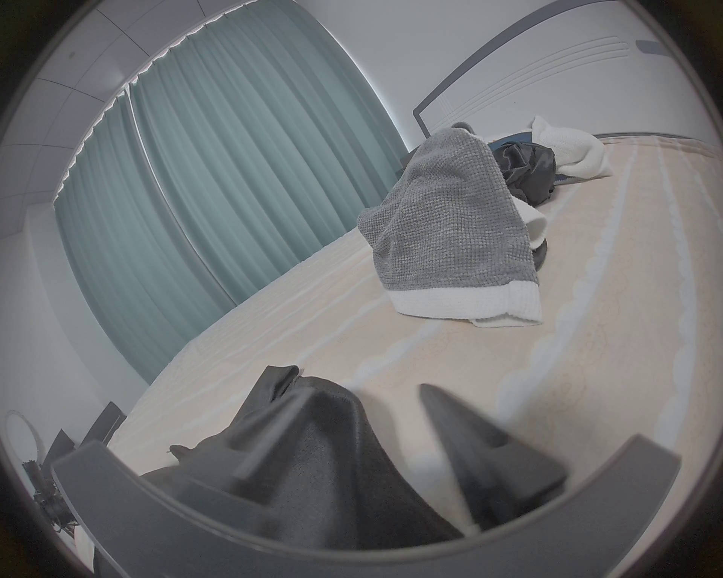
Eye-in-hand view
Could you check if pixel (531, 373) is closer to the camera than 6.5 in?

Yes.

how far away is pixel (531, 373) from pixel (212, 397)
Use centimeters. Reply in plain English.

A string stretched from pixel (212, 397) to pixel (531, 373) would measure 34.9 cm.

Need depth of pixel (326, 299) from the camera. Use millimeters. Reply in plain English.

The estimated depth of pixel (326, 299) from the camera is 307 mm.

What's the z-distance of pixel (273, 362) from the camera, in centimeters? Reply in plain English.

The distance between the lens and pixel (273, 362) is 21.5 cm.

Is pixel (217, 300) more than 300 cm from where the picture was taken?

No.

